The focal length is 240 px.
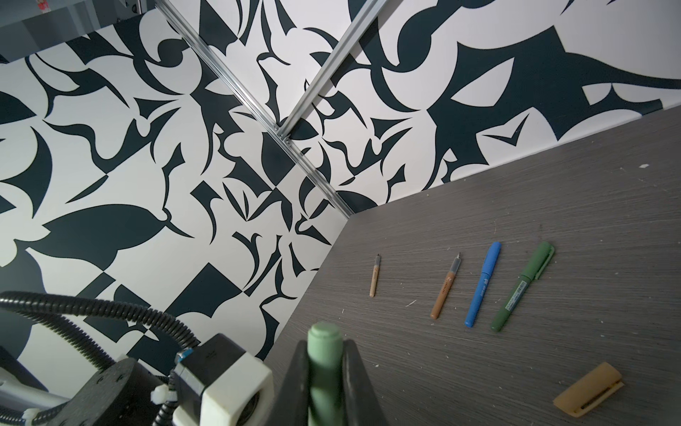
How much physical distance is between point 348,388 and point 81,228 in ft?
2.635

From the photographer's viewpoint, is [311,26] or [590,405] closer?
[590,405]

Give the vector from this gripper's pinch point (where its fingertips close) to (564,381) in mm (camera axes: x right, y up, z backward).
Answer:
(237, -102, -140)

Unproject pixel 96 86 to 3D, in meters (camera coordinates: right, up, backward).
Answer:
(-0.629, 0.335, -0.656)

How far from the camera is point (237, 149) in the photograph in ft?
2.719

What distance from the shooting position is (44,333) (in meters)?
0.530

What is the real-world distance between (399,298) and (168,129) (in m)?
0.785

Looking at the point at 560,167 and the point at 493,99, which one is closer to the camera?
the point at 560,167

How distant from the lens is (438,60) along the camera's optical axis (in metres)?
0.487

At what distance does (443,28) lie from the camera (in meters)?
0.449

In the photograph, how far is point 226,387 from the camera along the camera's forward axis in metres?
0.121

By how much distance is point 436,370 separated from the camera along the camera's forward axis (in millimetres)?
327

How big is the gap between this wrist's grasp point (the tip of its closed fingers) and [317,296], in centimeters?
64.3

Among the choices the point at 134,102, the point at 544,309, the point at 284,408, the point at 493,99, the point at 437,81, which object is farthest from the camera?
the point at 134,102

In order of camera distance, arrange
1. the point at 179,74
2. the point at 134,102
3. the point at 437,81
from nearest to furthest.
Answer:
the point at 437,81
the point at 134,102
the point at 179,74

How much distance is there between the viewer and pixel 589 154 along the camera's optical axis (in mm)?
381

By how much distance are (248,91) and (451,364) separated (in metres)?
0.918

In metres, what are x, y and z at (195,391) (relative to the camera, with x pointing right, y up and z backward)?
(-0.065, -0.084, -0.121)

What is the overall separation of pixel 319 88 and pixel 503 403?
26.74 inches

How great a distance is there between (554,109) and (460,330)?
41.8cm

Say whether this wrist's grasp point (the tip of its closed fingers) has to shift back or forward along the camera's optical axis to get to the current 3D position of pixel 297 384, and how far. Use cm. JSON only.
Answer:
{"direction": "back", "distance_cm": 2.5}

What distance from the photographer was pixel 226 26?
0.711 m

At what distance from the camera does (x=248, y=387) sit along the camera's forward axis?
12.3 centimetres

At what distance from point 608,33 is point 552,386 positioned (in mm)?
465

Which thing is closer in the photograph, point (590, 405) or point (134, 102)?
point (590, 405)

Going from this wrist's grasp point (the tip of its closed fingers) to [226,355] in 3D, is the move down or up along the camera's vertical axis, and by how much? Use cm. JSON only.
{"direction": "down", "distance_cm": 2.5}

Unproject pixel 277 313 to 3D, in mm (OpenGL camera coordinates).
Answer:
(-161, -309, -802)
